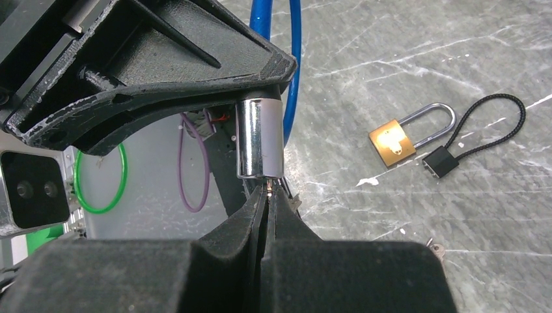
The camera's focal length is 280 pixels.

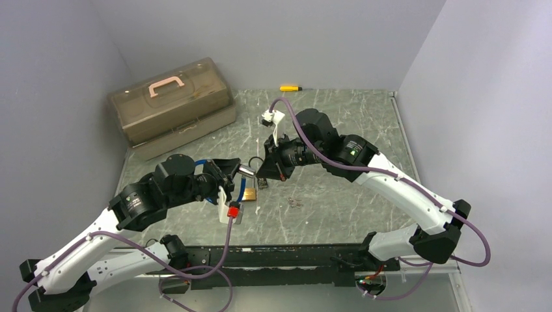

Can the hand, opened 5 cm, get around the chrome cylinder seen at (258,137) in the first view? Yes.
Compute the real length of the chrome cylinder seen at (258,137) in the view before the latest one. Measured end to end, the chrome cylinder seen at (258,137) in the view before the latest one is approximately 4.0 cm.
